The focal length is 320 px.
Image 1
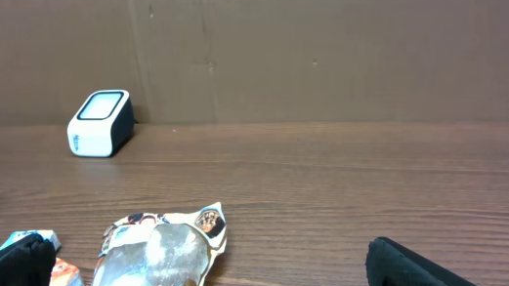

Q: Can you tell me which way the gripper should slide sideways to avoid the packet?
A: right
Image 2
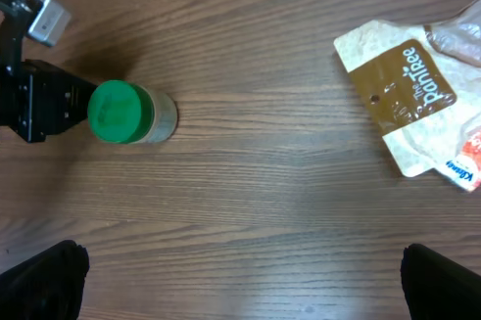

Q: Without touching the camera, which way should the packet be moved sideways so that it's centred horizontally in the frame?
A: left
